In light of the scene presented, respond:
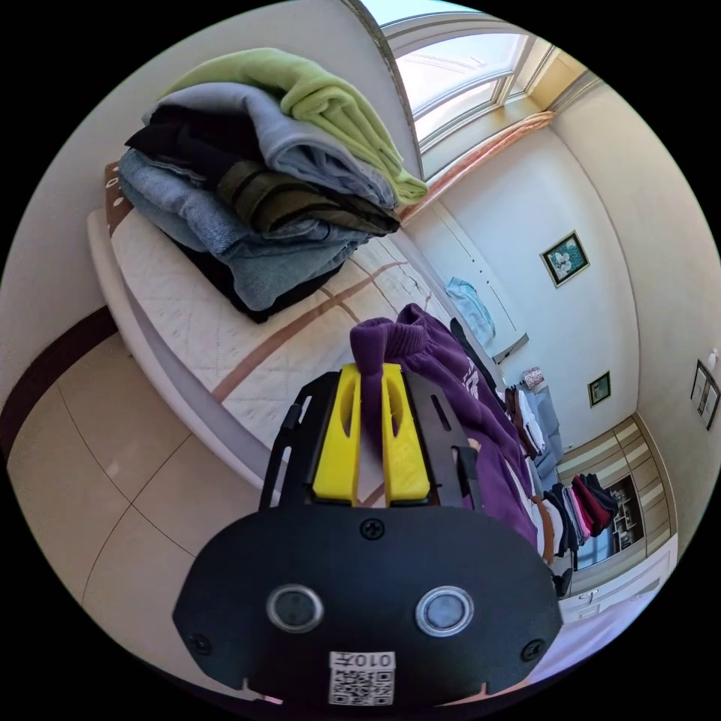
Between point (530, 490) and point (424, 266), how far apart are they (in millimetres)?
1444

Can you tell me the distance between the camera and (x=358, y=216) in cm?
17.5

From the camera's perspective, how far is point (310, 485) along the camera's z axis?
0.063m

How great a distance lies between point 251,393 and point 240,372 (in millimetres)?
19

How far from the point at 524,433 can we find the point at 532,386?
1961mm

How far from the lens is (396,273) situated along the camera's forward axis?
58.3 cm

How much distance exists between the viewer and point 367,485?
186 millimetres

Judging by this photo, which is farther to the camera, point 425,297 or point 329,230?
point 425,297

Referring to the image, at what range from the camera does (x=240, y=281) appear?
0.399 ft

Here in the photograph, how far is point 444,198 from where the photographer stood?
4.980 feet

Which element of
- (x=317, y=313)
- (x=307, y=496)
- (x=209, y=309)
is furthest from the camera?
(x=317, y=313)

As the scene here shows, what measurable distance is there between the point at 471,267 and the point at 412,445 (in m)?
2.240

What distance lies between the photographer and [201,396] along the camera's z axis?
13.5cm

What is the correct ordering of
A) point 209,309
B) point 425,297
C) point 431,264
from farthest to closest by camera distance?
1. point 431,264
2. point 425,297
3. point 209,309

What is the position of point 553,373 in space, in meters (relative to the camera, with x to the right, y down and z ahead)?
(2.405, 0.067, 2.025)

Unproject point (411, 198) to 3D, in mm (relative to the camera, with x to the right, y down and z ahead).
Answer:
(75, -267, 263)

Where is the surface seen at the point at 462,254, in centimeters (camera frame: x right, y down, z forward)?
(95.7, -110.7, 174.1)

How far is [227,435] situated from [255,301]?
0.348ft

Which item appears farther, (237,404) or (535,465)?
(535,465)

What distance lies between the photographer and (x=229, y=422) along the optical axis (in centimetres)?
14.4

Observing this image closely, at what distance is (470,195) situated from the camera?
1428 mm

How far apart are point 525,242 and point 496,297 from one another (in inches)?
26.09
